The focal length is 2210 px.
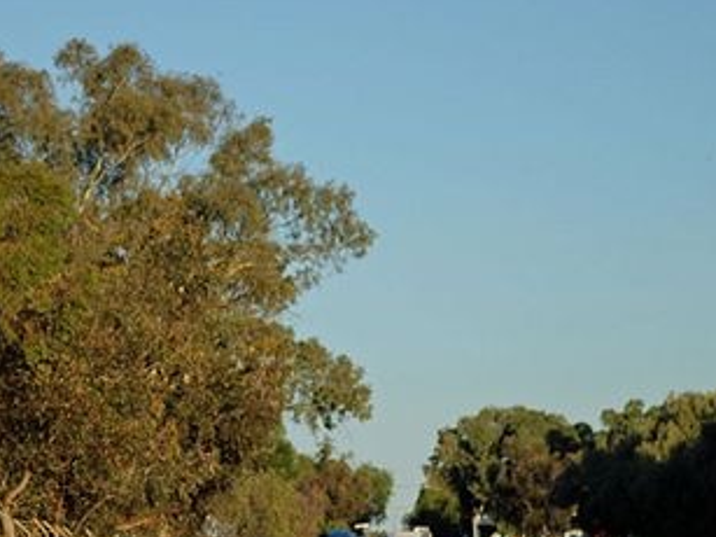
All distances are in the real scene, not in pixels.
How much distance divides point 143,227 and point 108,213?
8.17m

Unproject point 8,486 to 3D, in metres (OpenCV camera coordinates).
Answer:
(-7.09, 4.43, 44.54)

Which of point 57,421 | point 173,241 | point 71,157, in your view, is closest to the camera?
point 57,421

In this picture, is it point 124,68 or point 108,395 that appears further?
point 124,68

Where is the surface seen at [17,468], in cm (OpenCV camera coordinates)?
(-693, 407, 4474)

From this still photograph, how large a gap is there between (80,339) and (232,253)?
21359 mm

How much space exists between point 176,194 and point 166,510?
60.4ft

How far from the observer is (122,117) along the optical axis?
6612 cm

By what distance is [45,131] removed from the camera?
6518 centimetres

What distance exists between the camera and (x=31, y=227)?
48180 mm

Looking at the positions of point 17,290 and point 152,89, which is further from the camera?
point 152,89

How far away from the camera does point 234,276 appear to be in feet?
218

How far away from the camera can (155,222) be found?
53724mm

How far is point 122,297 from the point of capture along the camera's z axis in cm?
4771

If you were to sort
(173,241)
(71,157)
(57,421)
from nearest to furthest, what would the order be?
(57,421), (173,241), (71,157)

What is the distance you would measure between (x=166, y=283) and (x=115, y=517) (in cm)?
603

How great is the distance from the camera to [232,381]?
173 feet

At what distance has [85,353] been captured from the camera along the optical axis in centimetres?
4515

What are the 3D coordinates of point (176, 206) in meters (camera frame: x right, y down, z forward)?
(-4.66, -1.59, 56.70)

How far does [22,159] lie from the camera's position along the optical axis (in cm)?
6506

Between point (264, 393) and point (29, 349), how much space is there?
8.94 metres

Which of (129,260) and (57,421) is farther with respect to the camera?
(129,260)

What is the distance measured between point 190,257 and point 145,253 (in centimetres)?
106
